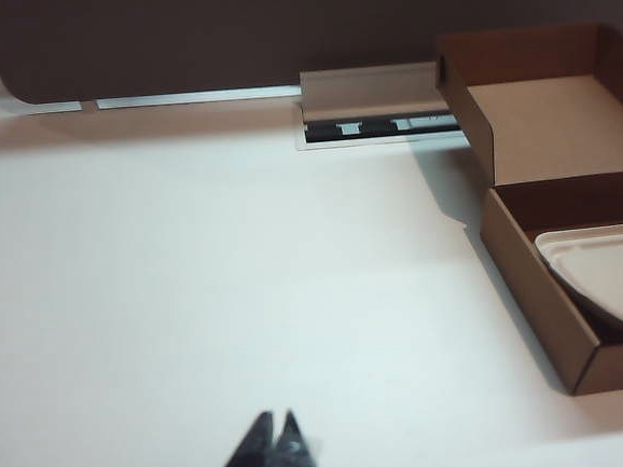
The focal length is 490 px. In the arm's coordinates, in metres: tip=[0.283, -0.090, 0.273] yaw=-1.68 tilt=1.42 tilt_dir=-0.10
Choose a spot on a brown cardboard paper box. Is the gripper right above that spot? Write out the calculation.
Brown cardboard paper box: at (531, 299)
Spot straight below the gripper: below the image
Gap right in the image ~ 0.170 m
Gap up in the image ~ 0.245 m
Image right, in the arm's axes = (cos(yaw), sin(yaw)) = (cos(-1.68), sin(-1.68)) = (-0.109, -0.994)
Image up, in the arm's axes = (-sin(yaw), cos(yaw)) = (0.994, -0.109)
Move = gap right * image right + gap up * image up = 0.170 * (-0.109, -0.994) + 0.245 * (0.994, -0.109) = (0.225, -0.196) m
Target = tip + move = (0.283, -0.090) + (0.225, -0.196) = (0.508, -0.286) m
Distance to move = sqrt(0.225**2 + (-0.196)**2) = 0.298 m
Lined up (within 0.02 m)? 0.298 >= 0.02, so no
